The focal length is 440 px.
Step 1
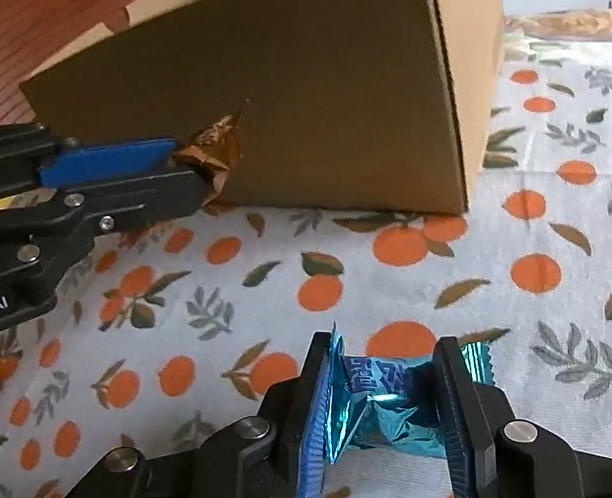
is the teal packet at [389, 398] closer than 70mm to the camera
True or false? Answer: false
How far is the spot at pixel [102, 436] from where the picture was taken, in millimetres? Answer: It's about 176mm away.
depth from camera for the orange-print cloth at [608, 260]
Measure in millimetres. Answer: About 146mm.
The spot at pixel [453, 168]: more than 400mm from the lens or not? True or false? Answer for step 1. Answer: false
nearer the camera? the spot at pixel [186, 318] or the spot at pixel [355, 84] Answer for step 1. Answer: The spot at pixel [355, 84] is closest.
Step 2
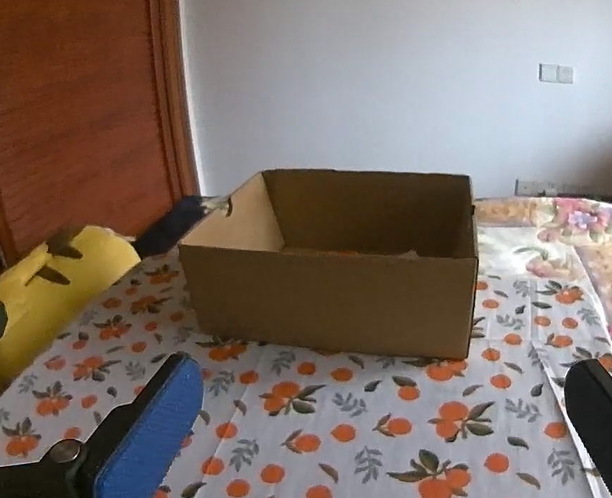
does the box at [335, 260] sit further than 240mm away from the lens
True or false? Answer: true
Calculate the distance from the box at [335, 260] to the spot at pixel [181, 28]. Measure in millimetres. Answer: About 2297mm, straight-line.
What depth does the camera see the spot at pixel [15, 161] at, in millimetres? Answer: Maybe 792mm.
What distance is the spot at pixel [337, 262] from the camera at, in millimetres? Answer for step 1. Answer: The camera is 200mm from the spot at pixel [337, 262].
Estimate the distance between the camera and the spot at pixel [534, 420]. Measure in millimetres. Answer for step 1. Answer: It's roughly 120mm from the lens.
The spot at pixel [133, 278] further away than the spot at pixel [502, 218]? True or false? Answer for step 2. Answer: false
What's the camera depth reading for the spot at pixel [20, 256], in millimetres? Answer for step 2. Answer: Estimated at 823mm.
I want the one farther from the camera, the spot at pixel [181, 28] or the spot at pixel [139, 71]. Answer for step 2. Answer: The farther one is the spot at pixel [181, 28].
